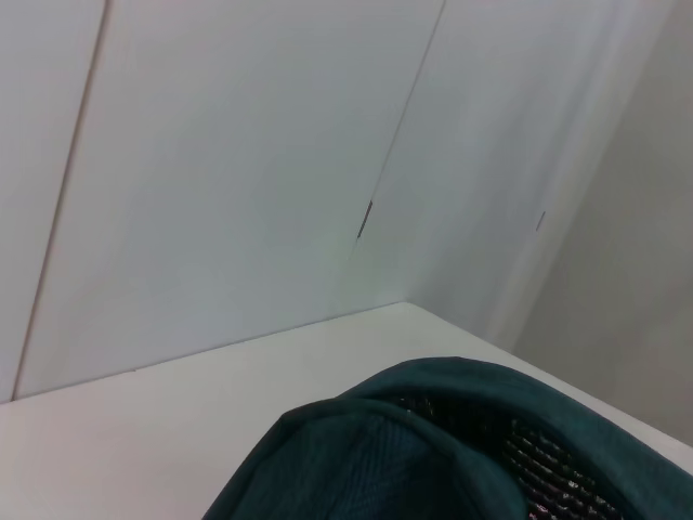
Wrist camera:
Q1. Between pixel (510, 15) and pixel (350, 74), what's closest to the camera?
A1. pixel (350, 74)

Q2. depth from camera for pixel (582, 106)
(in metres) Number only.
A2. 1.182

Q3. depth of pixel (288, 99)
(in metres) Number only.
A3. 0.498

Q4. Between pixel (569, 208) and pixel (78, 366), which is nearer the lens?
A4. pixel (78, 366)

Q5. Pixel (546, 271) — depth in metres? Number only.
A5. 1.621

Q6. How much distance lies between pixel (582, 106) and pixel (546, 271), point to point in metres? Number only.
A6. 0.536

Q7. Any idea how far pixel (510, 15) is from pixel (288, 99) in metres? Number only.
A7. 0.383

